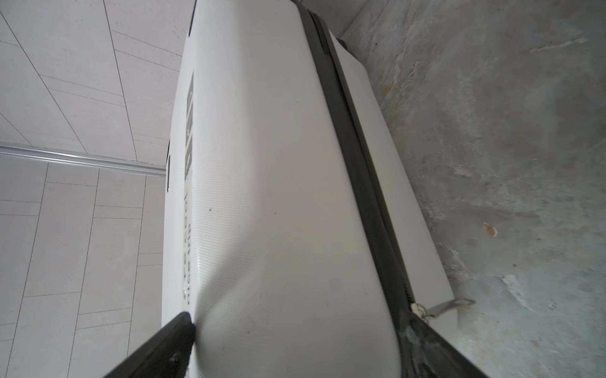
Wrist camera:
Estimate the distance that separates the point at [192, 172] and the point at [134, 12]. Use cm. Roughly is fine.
About 39 centimeters, straight-line.

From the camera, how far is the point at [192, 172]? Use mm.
Estimated at 113 millimeters.

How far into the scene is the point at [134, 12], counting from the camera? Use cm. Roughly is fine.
Roughly 33 centimeters.

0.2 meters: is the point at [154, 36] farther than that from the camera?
Yes.

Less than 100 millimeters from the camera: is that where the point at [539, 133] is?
No.

